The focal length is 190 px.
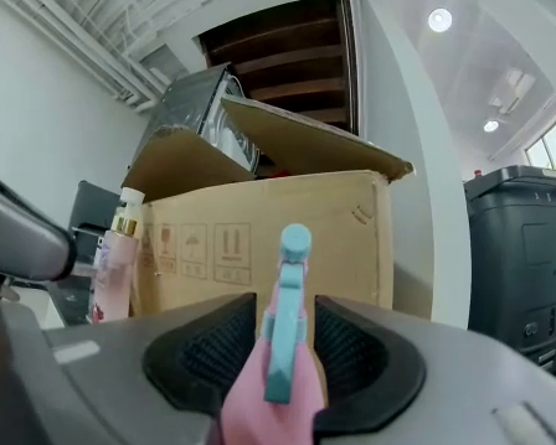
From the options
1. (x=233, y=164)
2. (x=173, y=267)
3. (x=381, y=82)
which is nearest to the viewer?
(x=173, y=267)

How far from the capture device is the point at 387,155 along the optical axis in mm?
154

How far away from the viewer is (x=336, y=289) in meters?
0.168

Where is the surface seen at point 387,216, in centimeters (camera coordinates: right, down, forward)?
(10.9, -0.5, 17.0)

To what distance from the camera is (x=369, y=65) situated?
0.957 m

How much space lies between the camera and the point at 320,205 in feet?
0.580

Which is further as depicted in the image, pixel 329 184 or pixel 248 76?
pixel 248 76

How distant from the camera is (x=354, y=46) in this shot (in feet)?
3.918

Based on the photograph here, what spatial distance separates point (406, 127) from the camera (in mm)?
466

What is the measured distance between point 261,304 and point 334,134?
193 mm

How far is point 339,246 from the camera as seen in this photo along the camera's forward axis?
0.556 ft

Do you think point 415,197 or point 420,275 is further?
point 415,197

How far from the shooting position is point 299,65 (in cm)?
122.7

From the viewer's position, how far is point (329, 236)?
0.173 metres

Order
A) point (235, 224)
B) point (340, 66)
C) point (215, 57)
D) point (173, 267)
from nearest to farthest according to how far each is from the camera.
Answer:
point (235, 224), point (173, 267), point (340, 66), point (215, 57)

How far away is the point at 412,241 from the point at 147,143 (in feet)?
2.309

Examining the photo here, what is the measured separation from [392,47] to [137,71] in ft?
7.818

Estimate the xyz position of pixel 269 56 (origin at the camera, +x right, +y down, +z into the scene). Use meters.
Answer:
(-0.083, -1.444, 1.278)

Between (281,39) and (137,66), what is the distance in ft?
4.904

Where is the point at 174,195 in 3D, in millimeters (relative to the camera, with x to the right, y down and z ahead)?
(-298, -74, 496)

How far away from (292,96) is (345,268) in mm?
1707

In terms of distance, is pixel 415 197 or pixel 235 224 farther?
pixel 415 197

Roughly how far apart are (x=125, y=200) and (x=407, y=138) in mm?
716
